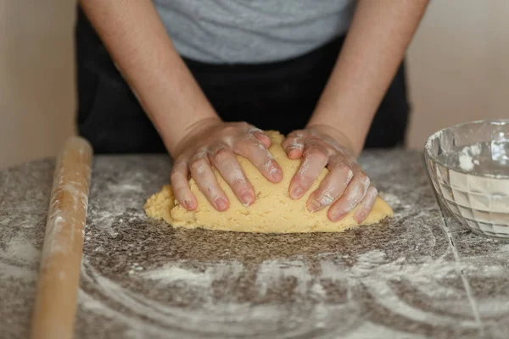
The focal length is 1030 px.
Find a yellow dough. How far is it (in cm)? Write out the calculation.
Location: (265, 204)
Edges: (146, 204), (390, 208)
Size in the image = √((390 - 146)² + (208 - 204)²) = 244 px
True size ≈ 24.5 cm
Depth = focal length · true size / size in the image = 1030 · 24.5 / 244 = 103.4 cm
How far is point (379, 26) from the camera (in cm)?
116.2
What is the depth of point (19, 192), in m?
1.156
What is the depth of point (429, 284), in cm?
93.1
